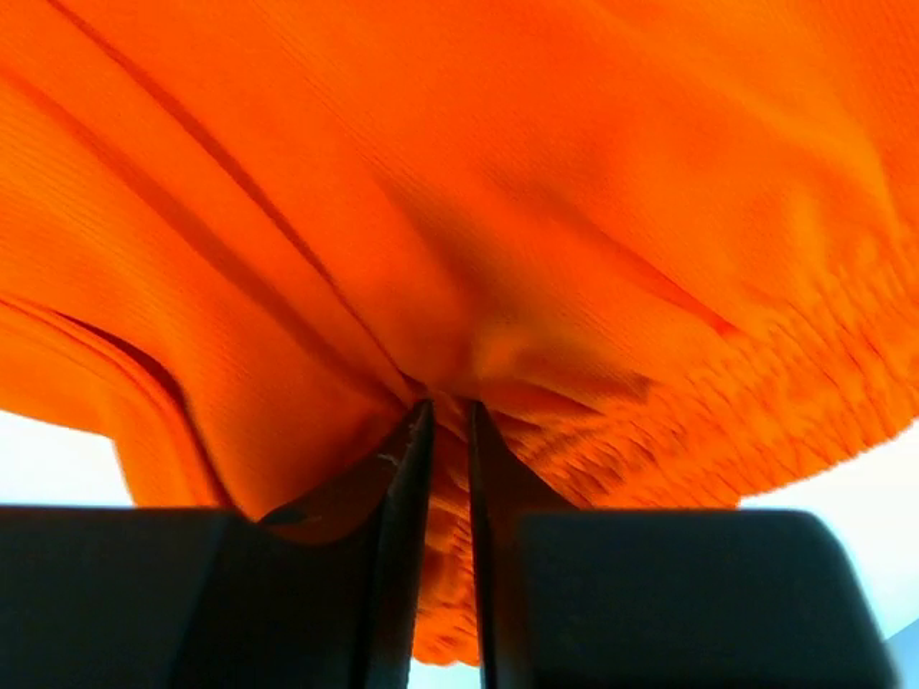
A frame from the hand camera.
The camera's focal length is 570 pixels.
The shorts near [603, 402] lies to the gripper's right.
